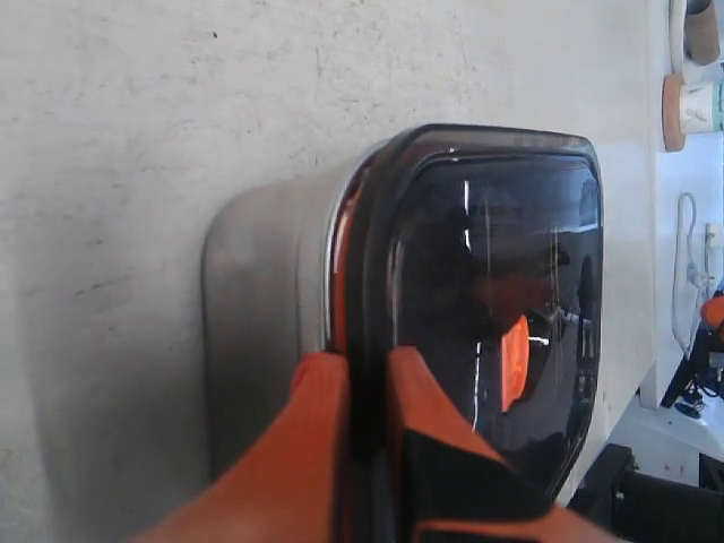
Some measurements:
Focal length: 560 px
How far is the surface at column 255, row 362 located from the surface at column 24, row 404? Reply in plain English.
5.5 centimeters or so.
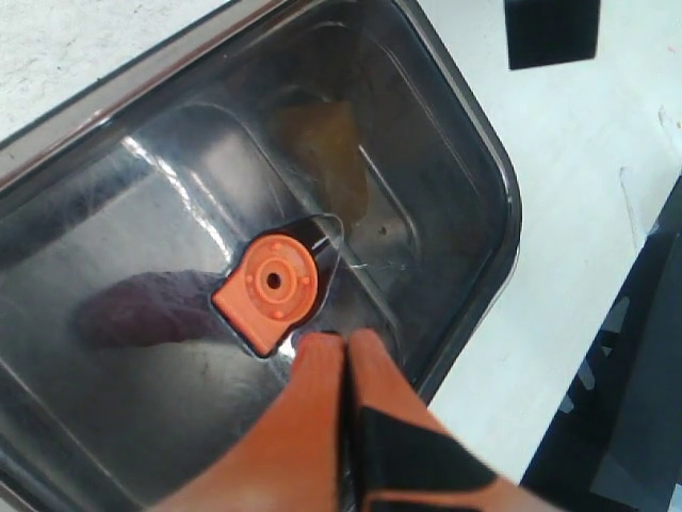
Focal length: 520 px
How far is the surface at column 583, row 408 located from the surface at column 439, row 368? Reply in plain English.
35.7 centimeters or so.
